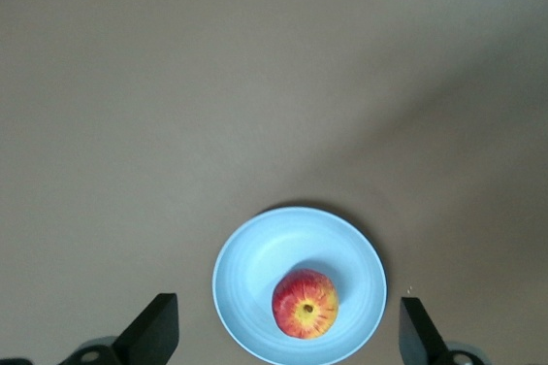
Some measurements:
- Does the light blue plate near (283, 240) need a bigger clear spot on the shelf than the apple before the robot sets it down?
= yes
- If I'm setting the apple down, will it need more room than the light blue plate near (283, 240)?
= no
